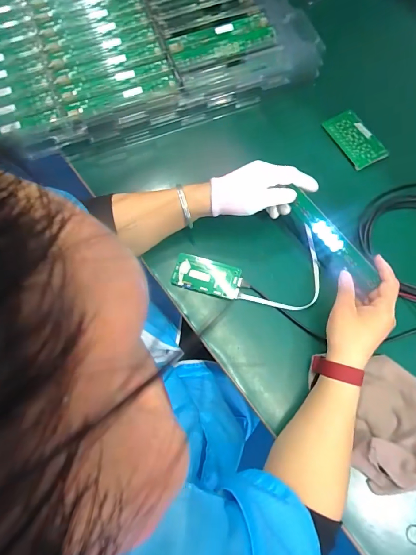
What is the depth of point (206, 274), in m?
0.488
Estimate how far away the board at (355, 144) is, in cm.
56.8
